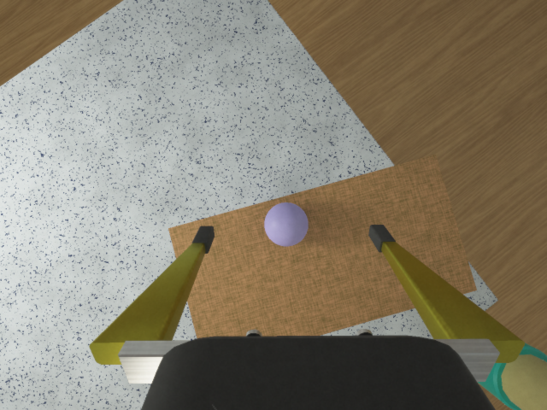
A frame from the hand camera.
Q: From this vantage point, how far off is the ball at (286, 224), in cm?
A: About 33.9 centimeters.
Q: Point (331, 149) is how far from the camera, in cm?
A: Looks like 40.4 centimeters.
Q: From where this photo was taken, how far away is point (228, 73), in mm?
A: About 408 millimeters.
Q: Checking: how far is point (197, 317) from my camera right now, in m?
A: I'd estimate 0.392 meters.
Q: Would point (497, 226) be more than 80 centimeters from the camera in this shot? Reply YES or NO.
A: YES
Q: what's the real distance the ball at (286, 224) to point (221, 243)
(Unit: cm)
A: It comes to 11.4 centimeters.
